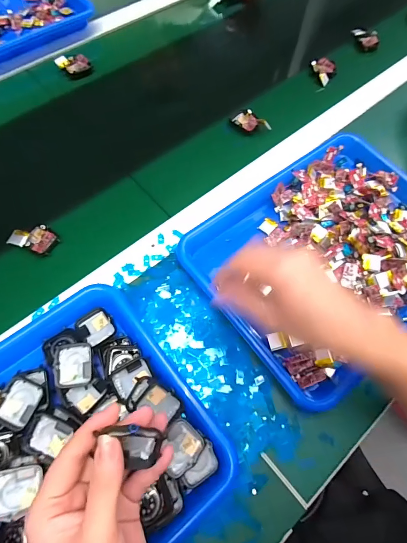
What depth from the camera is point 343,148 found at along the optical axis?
0.46 meters

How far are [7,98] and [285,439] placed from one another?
0.63 meters

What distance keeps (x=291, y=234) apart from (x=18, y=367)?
35.1 centimetres

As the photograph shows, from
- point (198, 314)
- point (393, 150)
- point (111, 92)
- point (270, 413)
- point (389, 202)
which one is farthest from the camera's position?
point (111, 92)

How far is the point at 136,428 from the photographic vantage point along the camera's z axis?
21.4 cm

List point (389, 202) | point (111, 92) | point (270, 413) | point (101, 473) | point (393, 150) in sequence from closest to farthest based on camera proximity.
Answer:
point (101, 473) < point (270, 413) < point (389, 202) < point (393, 150) < point (111, 92)

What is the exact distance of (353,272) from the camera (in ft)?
1.19

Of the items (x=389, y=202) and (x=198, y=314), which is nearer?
(x=198, y=314)

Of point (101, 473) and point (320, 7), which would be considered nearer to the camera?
point (101, 473)

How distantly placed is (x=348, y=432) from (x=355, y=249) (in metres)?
0.20

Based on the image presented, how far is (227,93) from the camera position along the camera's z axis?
128.6cm

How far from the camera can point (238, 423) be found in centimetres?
33.5

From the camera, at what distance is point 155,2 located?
0.62 meters

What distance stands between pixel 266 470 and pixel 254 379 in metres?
0.09

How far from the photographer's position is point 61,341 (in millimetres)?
343

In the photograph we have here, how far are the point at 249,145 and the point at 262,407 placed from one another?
386mm

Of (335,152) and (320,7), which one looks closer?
(335,152)

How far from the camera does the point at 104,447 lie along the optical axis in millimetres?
207

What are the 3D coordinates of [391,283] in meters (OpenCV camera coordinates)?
(0.220, 0.014, 0.374)

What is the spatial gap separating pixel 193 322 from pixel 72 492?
20.0 centimetres

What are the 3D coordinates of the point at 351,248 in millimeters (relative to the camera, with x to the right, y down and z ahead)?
(173, -27, 375)

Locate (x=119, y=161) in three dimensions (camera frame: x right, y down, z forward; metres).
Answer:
(-0.271, -0.356, 1.032)

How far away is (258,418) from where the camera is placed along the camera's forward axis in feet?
1.11
